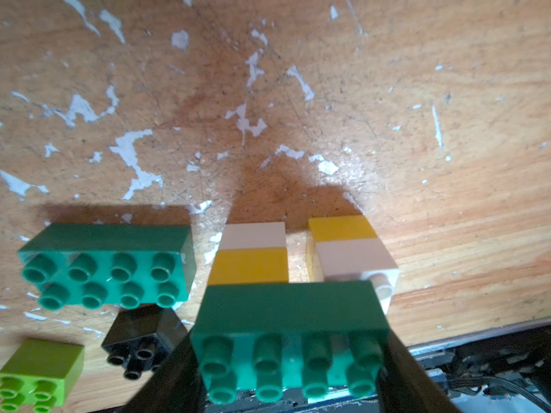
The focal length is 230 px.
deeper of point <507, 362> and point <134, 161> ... Point <507, 362>.
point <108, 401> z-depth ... 20.2 centimeters.
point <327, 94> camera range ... 9.5 centimeters.
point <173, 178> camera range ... 10.9 centimeters.
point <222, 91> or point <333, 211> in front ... Point <222, 91>.
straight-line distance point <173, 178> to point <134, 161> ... 1.7 centimeters.
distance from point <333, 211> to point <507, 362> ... 25.6 centimeters.
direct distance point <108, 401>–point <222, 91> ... 25.0 centimeters.
